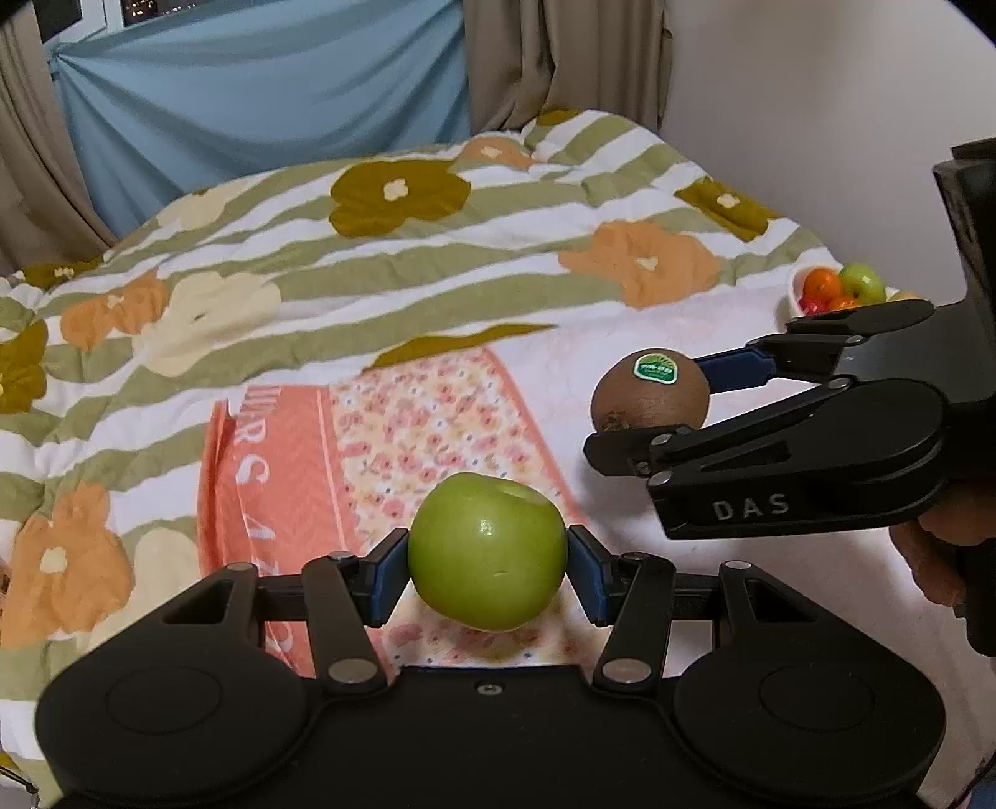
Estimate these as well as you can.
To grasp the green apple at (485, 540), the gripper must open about 5 cm.
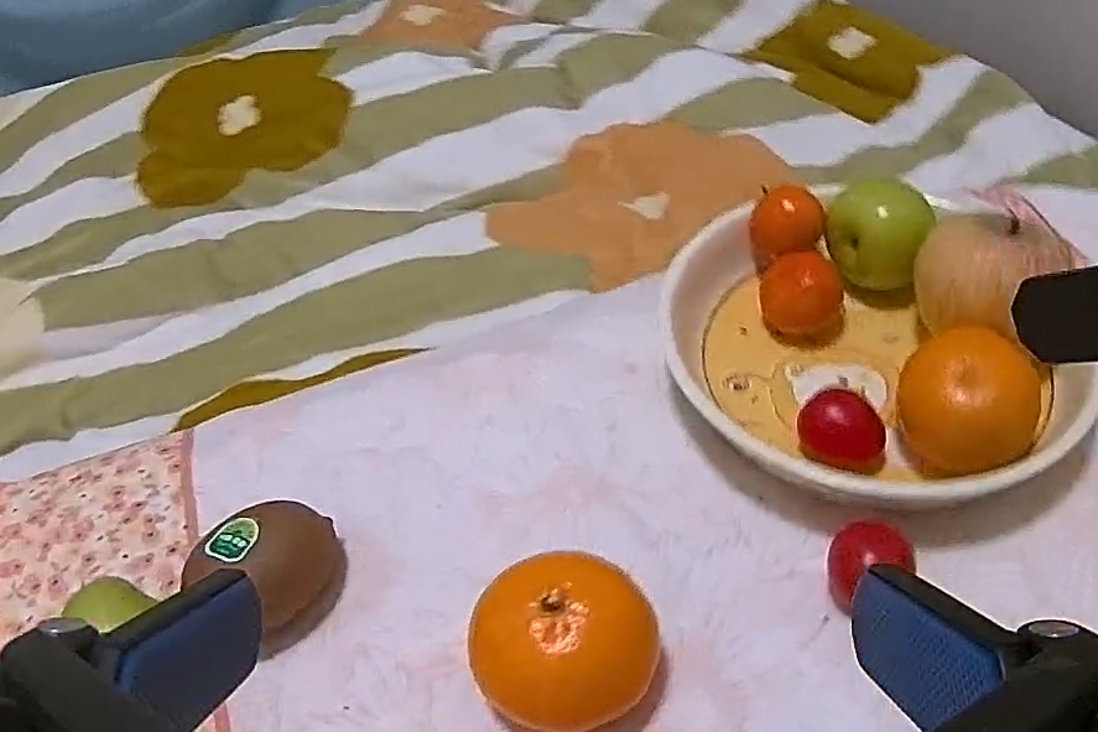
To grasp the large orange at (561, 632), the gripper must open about 6 cm.
